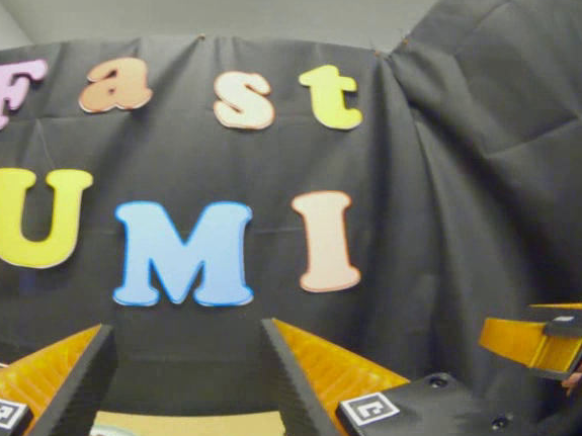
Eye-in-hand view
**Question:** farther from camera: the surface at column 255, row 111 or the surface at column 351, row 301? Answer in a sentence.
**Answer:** Comparing the surface at column 351, row 301 and the surface at column 255, row 111, the more distant object is the surface at column 255, row 111.

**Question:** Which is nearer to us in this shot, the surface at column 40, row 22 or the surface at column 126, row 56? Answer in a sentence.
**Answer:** Between the surface at column 40, row 22 and the surface at column 126, row 56, the one closer to the camera is the surface at column 126, row 56.

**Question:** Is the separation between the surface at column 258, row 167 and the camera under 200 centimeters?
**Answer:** Yes.

